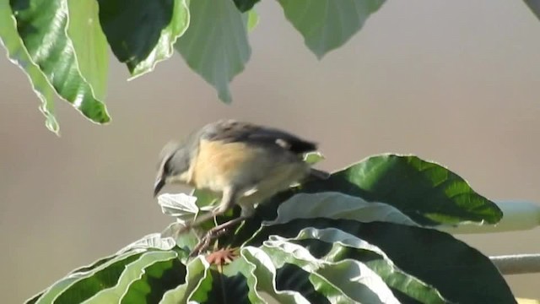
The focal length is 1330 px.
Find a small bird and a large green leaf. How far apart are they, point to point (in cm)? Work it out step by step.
Small bird: pixel (236, 167), depth ≈ 84.3 cm
Large green leaf: pixel (412, 190), depth ≈ 72.1 cm
Offset across the image ≈ 9.9 cm
Depth offset = 84.3 - 72.1 = 12.2 cm
Straight-line distance = sqrt(offset across the image^2 + depth offset^2) = sqrt(9.9^2 + 12.2^2) = 15.7 cm
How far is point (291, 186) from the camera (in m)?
0.79
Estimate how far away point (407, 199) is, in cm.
72.2
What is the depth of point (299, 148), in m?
0.81
